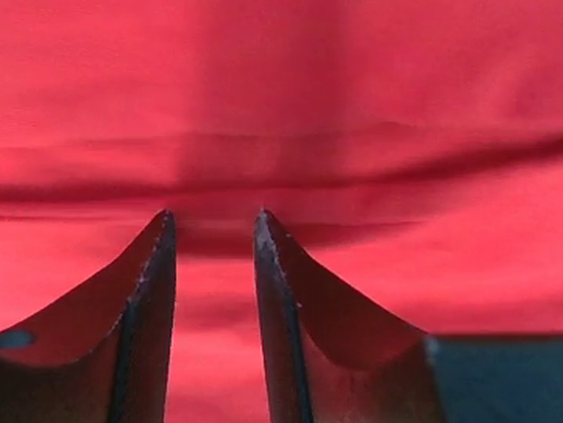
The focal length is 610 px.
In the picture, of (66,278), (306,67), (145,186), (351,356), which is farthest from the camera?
(66,278)

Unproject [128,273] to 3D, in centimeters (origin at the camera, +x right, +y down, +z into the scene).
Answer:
(-2.6, 1.0, 10.1)

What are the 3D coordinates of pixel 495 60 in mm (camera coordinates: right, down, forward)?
(45, -32, 130)

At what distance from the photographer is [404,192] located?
15.3cm

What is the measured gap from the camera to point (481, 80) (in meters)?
0.134

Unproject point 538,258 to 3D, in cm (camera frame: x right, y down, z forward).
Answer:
(6.7, 1.2, 16.9)

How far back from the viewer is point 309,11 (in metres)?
0.120

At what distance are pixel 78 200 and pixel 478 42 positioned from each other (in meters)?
0.103

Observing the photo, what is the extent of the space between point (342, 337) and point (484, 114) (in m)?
0.083

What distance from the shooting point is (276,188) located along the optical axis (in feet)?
0.495

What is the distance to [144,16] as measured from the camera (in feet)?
0.396

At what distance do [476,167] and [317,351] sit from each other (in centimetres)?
9.5

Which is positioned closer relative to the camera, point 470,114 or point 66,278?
point 470,114

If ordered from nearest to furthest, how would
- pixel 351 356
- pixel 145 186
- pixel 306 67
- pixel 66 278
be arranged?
pixel 351 356, pixel 306 67, pixel 145 186, pixel 66 278

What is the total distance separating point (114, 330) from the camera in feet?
0.256

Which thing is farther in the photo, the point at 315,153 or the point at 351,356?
the point at 315,153

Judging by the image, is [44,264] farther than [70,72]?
Yes

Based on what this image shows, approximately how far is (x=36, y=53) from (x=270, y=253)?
69 mm

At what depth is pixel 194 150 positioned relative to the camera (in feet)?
0.464

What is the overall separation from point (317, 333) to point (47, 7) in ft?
0.300

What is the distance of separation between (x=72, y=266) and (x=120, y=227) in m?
0.024

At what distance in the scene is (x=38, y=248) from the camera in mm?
163

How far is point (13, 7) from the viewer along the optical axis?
0.122 metres
